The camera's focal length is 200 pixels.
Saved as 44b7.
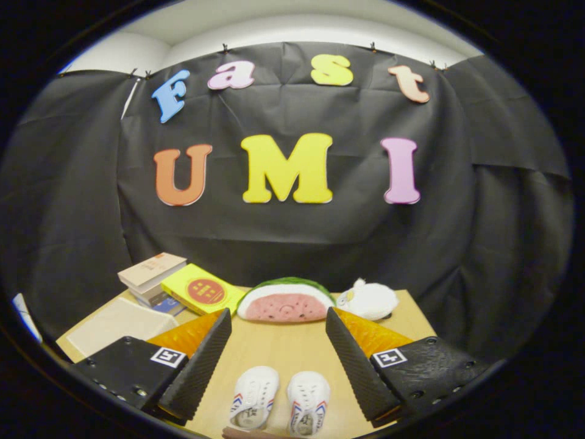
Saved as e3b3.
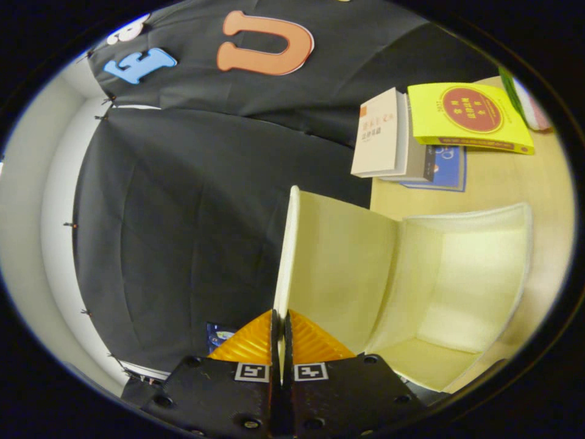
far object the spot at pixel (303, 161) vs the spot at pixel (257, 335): the spot at pixel (303, 161)
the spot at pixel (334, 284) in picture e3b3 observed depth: 18.0 centimeters
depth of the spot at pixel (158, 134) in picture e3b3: 70.4 centimeters
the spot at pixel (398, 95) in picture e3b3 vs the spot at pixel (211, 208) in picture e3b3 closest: the spot at pixel (398, 95) in picture e3b3
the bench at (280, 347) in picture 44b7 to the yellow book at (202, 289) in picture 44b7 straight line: 32.5 centimeters
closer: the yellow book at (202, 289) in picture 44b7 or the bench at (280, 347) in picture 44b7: the bench
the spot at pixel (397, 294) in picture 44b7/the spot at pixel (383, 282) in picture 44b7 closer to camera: the spot at pixel (397, 294) in picture 44b7
